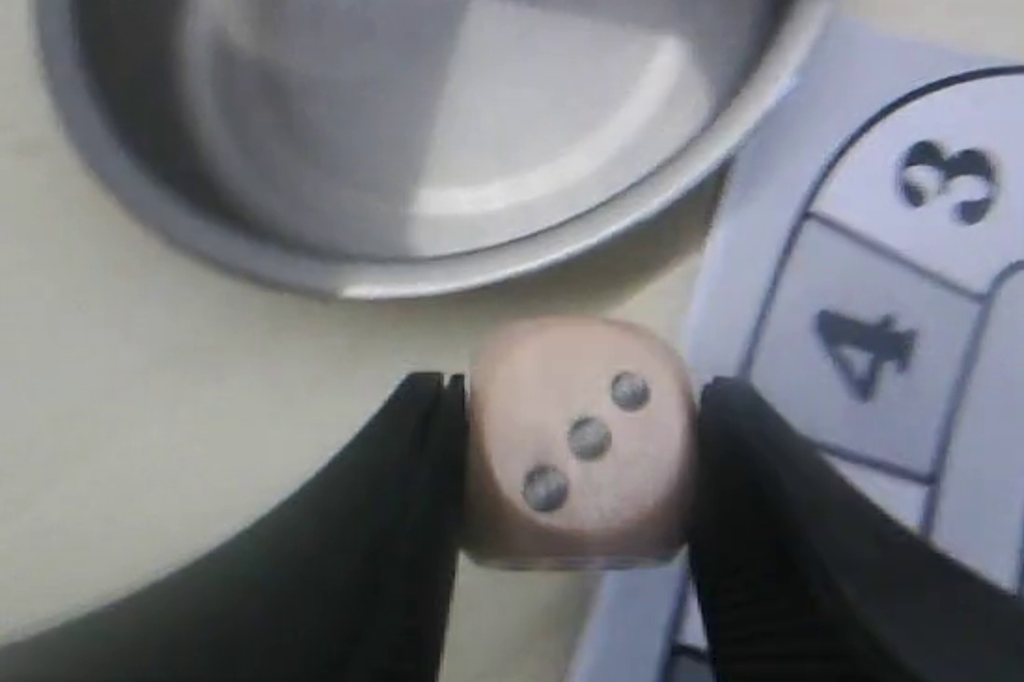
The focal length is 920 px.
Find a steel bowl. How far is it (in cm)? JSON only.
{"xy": [362, 66], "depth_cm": 23.9}
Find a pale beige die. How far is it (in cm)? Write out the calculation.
Position in the image: (582, 453)
Edge pixels: (577, 566), (586, 320)
Span in pixels = sqrt((586 - 577)**2 + (566 - 320)**2) = 246 px
Real span ~ 2.9 cm
Depth = focal length * real span / span in pixels = 920 * 2.9 / 246 = 10.8 cm
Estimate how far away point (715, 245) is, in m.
0.215
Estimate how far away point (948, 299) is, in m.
0.206
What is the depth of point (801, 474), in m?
0.091
